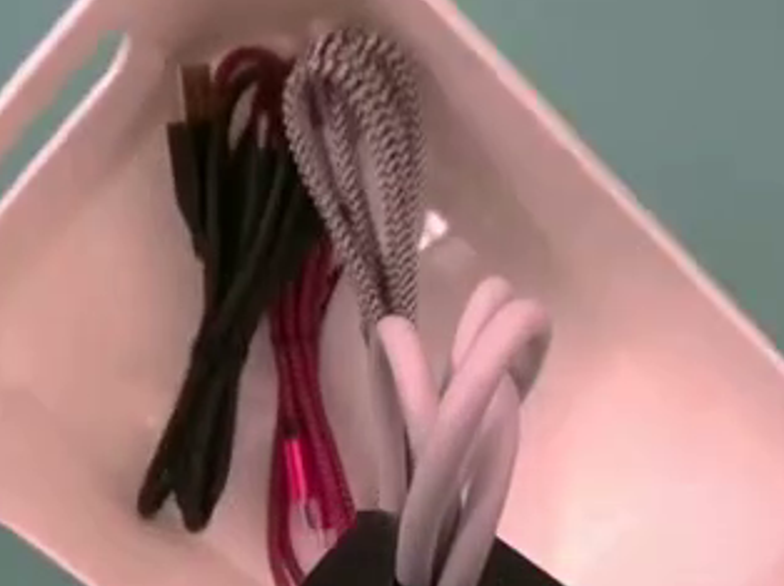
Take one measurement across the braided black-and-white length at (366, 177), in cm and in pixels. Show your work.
True size ~ 2.7 cm
Endpoints: (307, 185), (424, 170)
Size in pixels = sqrt((424 - 307)**2 + (185 - 170)**2) = 118 px
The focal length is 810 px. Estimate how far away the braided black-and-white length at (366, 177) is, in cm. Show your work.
Depth = focal length * true size / size in pixels = 810 * 2.7 / 118 = 18.5 cm
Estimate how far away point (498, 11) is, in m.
0.26
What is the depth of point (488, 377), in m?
0.09
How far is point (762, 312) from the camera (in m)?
0.30
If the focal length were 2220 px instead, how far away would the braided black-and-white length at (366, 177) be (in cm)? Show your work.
Depth = focal length * true size / size in pixels = 2220 * 2.7 / 118 = 50.8 cm
